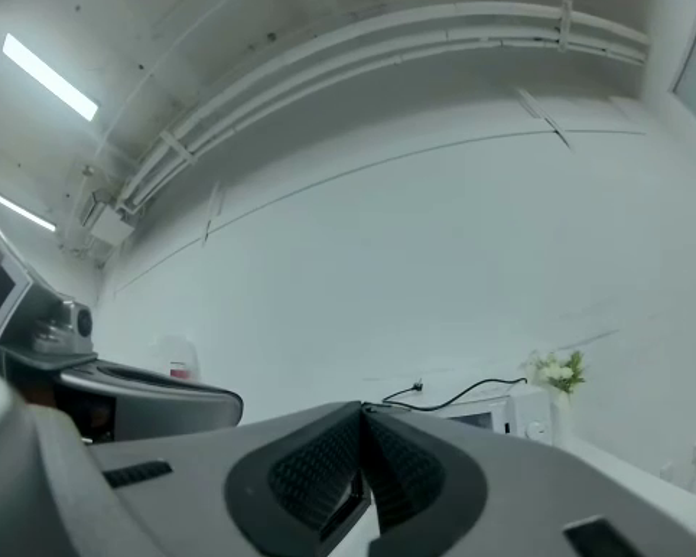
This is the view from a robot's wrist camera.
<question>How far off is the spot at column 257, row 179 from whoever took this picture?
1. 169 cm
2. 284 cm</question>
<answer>1.</answer>
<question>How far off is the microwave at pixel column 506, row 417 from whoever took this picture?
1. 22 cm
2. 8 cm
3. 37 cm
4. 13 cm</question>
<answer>3.</answer>
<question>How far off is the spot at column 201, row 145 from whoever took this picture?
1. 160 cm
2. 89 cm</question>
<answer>1.</answer>
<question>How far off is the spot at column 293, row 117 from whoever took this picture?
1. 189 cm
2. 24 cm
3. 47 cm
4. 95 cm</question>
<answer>1.</answer>
